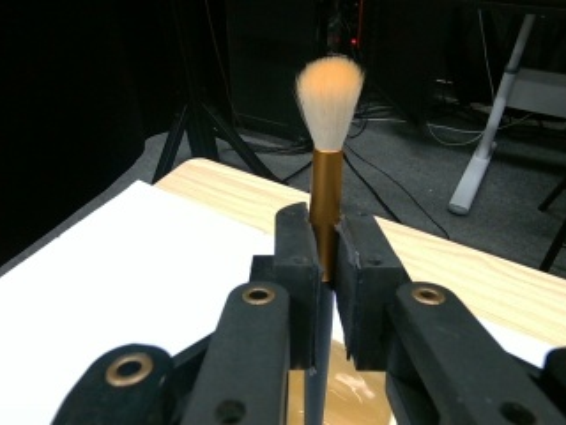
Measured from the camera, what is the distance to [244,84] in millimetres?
1602

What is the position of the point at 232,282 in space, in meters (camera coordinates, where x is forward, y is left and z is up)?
(0.377, 0.049, -0.068)

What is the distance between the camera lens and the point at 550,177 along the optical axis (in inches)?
58.42

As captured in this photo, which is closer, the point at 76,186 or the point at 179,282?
the point at 179,282

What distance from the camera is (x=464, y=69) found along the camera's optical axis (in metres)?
1.77

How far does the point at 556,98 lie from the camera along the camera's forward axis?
1.30 m

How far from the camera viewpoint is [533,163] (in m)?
1.55

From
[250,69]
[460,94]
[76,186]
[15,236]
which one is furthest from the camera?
[460,94]

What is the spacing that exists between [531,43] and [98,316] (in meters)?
1.48

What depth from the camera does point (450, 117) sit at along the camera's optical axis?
1.87 m

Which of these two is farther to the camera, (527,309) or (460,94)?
(460,94)

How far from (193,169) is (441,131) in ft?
5.04

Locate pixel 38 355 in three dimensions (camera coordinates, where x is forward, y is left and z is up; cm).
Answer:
(32.7, 20.8, -12.1)

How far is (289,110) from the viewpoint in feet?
5.32

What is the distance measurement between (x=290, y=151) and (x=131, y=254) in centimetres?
134.7

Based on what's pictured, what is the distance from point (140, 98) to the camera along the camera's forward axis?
155.4 cm

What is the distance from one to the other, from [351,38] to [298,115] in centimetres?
53.4
